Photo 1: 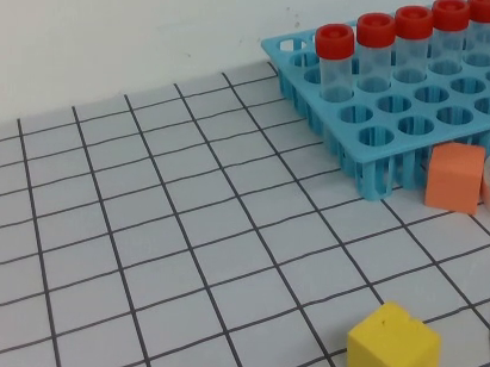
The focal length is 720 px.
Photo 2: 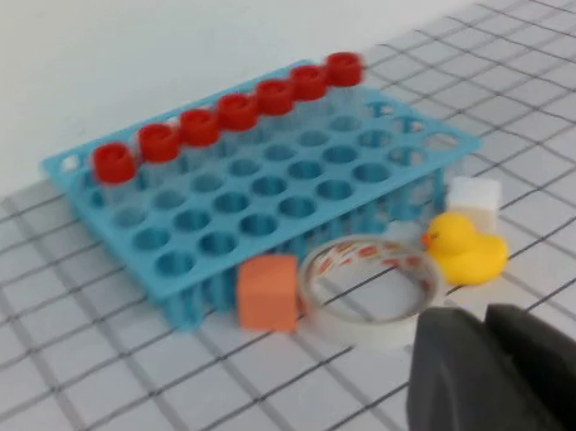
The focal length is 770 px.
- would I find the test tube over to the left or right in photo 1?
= right
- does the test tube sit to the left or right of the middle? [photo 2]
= left
